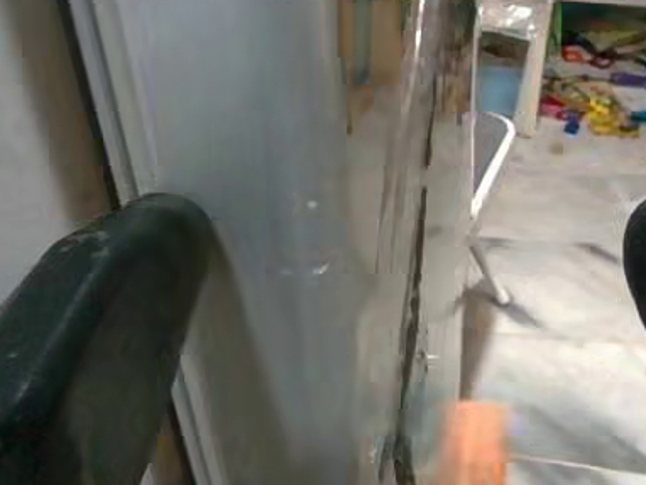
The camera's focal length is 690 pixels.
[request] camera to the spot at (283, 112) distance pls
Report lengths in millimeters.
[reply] 87 mm
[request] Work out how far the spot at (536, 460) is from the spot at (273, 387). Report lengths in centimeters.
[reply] 99.7 cm
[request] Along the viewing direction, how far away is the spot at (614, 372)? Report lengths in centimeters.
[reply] 110.0 cm
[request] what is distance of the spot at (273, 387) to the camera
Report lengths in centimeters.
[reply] 10.9 cm
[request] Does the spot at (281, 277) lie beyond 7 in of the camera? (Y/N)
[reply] N
